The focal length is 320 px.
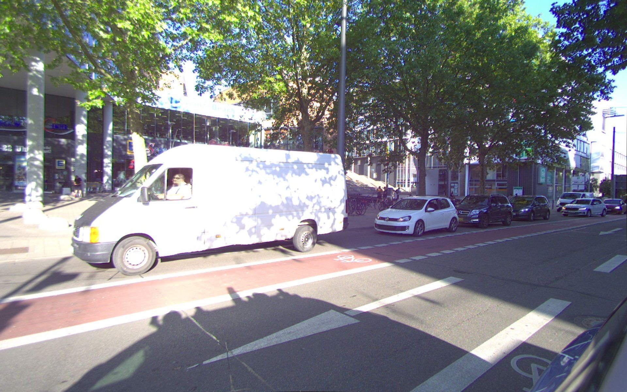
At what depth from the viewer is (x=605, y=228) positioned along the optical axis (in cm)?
1490

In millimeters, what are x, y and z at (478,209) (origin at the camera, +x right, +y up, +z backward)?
(7982, -805, -15327)

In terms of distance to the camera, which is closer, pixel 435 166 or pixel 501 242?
pixel 501 242

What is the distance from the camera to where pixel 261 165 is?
302 inches

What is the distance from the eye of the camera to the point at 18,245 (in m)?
7.88

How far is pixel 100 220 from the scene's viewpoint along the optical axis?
18.4 ft

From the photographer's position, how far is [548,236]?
11933 millimetres

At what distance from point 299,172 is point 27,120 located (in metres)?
20.6

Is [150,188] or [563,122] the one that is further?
[563,122]

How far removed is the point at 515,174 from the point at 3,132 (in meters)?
67.1

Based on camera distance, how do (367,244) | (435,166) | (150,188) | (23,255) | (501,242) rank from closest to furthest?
1. (150,188)
2. (23,255)
3. (367,244)
4. (501,242)
5. (435,166)

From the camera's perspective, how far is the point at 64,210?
57.5ft

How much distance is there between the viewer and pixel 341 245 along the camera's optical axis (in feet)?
30.6

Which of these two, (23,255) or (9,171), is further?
(9,171)

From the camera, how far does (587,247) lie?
370 inches

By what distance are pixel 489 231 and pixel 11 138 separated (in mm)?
36116

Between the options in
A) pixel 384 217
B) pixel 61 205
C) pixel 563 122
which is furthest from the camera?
pixel 563 122

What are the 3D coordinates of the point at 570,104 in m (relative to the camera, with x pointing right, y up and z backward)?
(21.71, 7.06, -26.95)

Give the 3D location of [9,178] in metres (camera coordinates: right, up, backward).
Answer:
(-29.34, 1.31, -31.73)

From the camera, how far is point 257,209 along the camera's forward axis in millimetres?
7477

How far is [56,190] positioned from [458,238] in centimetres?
3175

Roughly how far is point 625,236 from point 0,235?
67.7ft

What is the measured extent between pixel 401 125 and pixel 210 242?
77.5 feet
